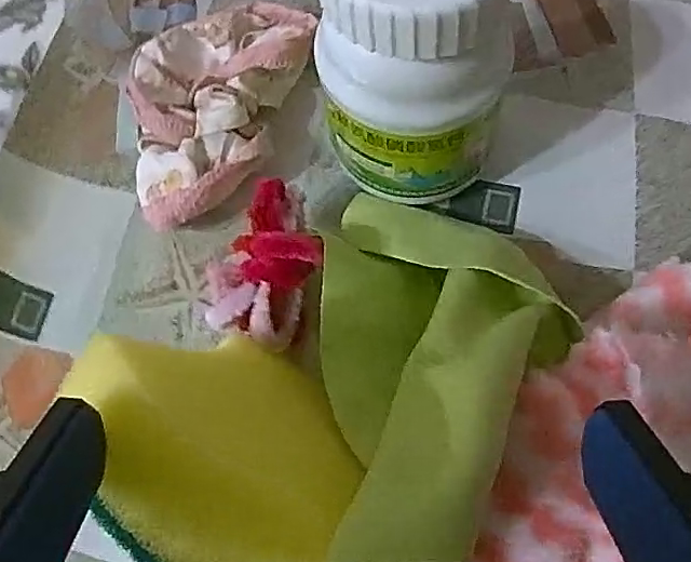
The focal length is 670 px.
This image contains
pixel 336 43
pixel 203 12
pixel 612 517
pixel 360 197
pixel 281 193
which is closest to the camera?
pixel 612 517

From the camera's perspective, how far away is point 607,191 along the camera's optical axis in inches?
8.97

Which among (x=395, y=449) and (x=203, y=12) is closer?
(x=395, y=449)

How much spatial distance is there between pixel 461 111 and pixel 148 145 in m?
0.116

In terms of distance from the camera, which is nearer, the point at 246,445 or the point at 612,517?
the point at 612,517

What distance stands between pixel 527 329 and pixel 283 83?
5.07 inches

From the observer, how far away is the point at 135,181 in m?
0.241

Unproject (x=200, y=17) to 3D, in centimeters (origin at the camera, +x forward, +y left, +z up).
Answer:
(24.4, 5.8, 10.4)

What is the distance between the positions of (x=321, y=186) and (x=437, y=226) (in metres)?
0.049

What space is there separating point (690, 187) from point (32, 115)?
255mm

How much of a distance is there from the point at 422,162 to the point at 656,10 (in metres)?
0.153

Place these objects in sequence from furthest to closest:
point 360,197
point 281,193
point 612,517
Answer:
point 360,197
point 281,193
point 612,517

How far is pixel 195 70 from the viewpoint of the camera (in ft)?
0.765

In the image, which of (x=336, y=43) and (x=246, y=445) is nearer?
(x=246, y=445)

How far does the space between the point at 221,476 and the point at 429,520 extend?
4.3 centimetres

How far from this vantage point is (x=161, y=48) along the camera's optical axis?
9.24 inches

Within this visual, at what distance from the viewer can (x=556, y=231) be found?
22.5cm

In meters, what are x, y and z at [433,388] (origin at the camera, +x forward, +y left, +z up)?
(0.158, -0.021, -0.026)

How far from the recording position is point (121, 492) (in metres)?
0.126

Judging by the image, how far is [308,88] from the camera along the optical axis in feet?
0.824

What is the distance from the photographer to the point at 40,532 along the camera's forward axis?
0.086 m

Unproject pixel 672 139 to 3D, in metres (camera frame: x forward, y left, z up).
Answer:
(0.232, -0.128, 0.053)

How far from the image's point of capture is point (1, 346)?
21.5 cm
